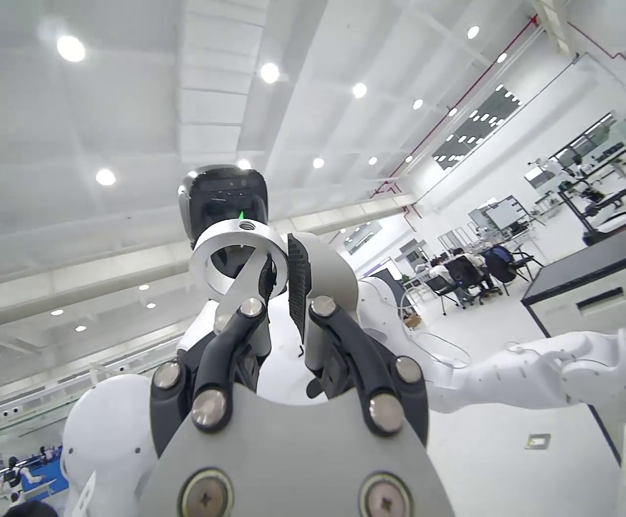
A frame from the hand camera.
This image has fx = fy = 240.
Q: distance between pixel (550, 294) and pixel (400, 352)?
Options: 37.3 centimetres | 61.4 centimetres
61.4 centimetres

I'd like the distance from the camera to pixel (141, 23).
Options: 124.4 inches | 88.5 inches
88.5 inches

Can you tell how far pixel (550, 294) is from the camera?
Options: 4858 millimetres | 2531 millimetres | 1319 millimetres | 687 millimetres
687 millimetres

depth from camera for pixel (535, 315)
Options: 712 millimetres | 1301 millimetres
712 millimetres

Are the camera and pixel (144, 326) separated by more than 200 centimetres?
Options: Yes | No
Yes

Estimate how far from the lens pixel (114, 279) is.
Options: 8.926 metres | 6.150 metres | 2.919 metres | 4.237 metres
4.237 metres

